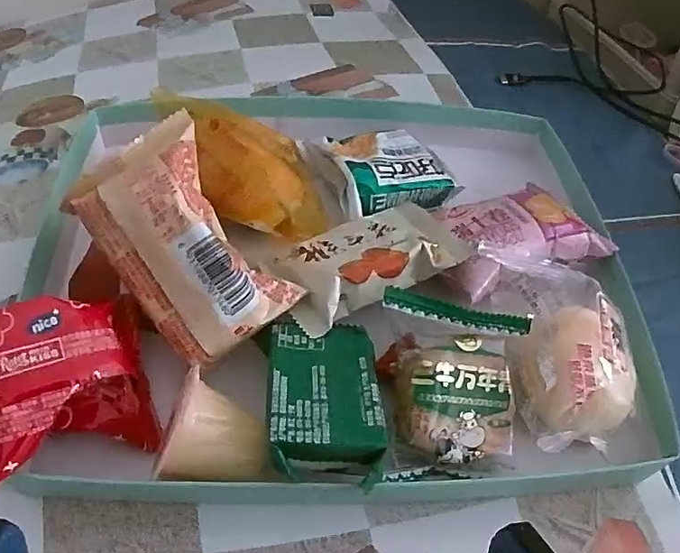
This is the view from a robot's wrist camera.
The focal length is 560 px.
nearest to cam (the spot at pixel 534,411|the spot at pixel 301,226) - the spot at pixel 534,411
distant one of the spot at pixel 366,74, the spot at pixel 223,288 - the spot at pixel 366,74
direct distance the spot at pixel 546,425–the spot at pixel 280,314 - 119 millimeters
the spot at pixel 280,314/the spot at pixel 227,540 farther from lens - the spot at pixel 280,314
Euclidean the spot at pixel 534,411–the spot at pixel 366,74 - 291 millimeters
camera-to-spot at pixel 546,425 distance - 205 millimeters
real distance the spot at pixel 227,540 to the spot at pixel 301,226 - 152 millimeters
